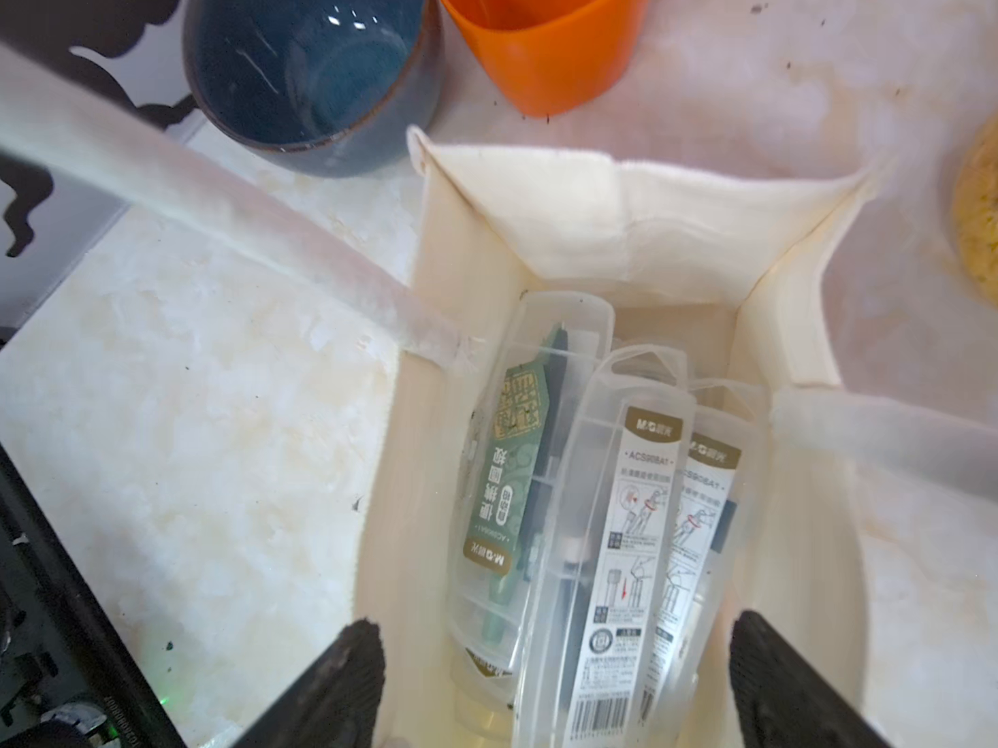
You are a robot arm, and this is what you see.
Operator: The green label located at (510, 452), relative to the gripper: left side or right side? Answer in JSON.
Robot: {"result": "left"}
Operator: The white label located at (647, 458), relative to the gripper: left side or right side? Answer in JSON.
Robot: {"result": "right"}
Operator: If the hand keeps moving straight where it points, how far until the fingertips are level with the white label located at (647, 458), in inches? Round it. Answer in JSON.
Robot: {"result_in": 3}
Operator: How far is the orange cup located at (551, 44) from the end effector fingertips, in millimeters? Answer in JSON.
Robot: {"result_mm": 242}
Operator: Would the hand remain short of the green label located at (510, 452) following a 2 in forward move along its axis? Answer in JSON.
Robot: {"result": true}
